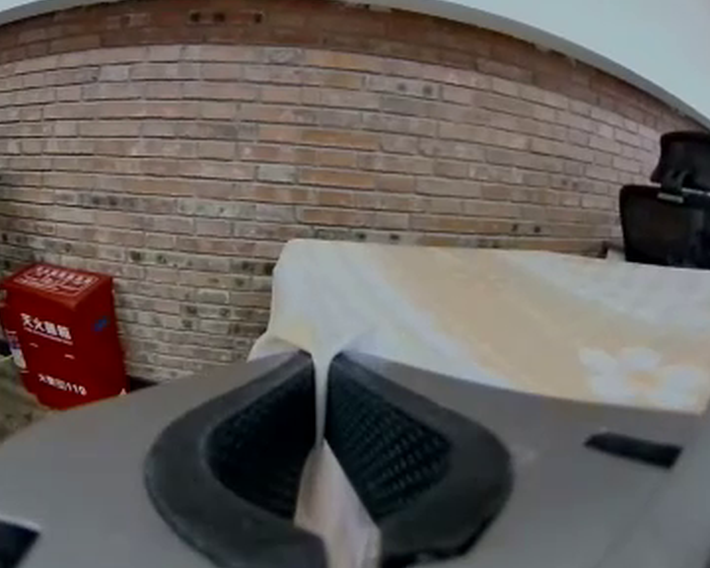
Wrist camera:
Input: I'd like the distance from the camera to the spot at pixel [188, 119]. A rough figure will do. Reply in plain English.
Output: About 0.70m.
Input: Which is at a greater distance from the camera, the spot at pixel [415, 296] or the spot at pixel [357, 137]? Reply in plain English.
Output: It would be the spot at pixel [357, 137].
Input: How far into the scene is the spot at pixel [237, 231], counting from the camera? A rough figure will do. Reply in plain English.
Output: About 0.87m from the camera.
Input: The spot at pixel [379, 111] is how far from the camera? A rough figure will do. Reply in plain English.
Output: 0.79m.
